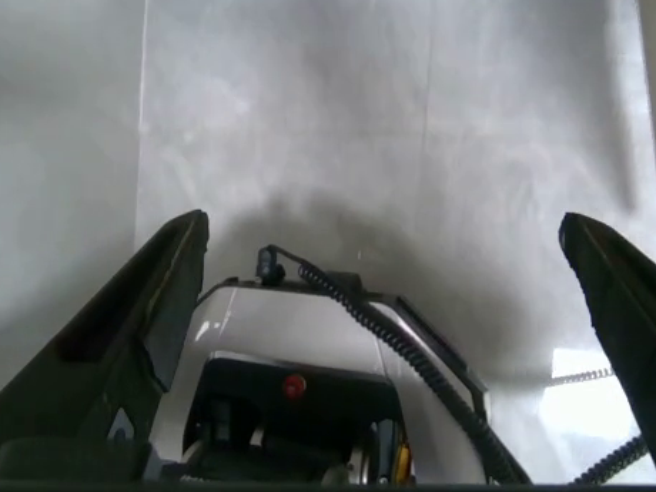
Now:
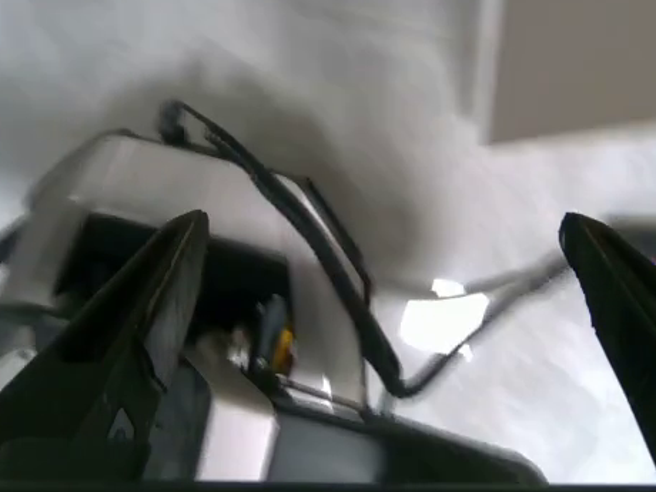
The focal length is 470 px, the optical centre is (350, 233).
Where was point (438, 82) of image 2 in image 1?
[592, 181]
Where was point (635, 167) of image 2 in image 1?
out of view
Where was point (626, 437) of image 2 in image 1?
out of view
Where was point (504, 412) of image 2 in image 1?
out of view
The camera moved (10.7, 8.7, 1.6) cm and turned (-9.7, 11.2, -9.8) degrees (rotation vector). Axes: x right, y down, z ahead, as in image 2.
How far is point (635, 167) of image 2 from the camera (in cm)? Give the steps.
Same point in image 1: out of view, so can't triangulate
Depth by eye ≈ 72.7 cm
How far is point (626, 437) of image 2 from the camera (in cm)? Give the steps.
Same point in image 1: out of view, so can't triangulate
Depth by eye ≈ 79.6 cm
